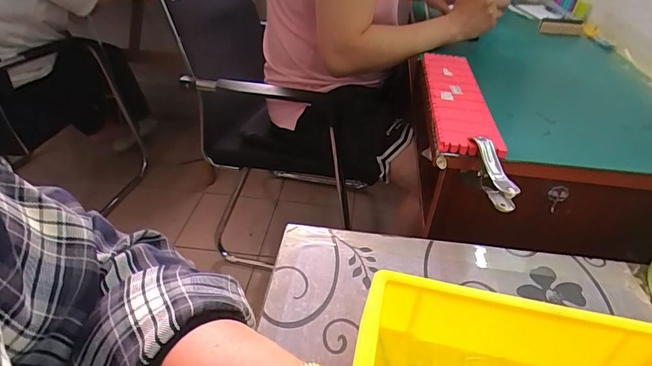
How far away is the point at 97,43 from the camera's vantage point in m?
1.557

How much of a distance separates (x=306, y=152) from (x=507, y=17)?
595 millimetres

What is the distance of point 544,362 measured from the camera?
0.350 m

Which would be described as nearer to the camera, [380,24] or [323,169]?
[380,24]

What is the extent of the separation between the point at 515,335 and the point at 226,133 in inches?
38.19

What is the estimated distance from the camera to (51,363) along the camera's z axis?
24.3cm

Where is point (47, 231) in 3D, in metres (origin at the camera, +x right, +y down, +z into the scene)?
(-0.171, 0.030, 0.244)

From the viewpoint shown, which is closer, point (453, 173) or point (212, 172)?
point (453, 173)

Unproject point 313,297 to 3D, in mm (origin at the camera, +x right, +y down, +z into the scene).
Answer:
(-13, 119, 413)

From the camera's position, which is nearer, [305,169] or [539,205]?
[539,205]

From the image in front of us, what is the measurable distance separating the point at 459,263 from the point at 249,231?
1161 mm

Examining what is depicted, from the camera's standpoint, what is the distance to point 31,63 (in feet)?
4.074

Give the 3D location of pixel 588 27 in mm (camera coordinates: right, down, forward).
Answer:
(583, -345, 882)

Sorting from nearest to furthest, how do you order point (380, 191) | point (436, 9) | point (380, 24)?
point (380, 24) → point (436, 9) → point (380, 191)

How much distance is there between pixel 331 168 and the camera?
108.7 centimetres

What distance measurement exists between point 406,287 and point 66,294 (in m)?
0.246

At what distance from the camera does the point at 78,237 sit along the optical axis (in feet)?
0.826

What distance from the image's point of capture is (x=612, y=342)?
32.2 centimetres

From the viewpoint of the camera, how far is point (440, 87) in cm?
62.2

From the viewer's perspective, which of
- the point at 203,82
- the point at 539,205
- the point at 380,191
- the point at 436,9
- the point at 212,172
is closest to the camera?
the point at 539,205

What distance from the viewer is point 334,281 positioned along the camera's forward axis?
429 millimetres

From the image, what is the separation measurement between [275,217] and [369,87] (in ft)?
2.566

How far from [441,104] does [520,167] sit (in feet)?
0.468
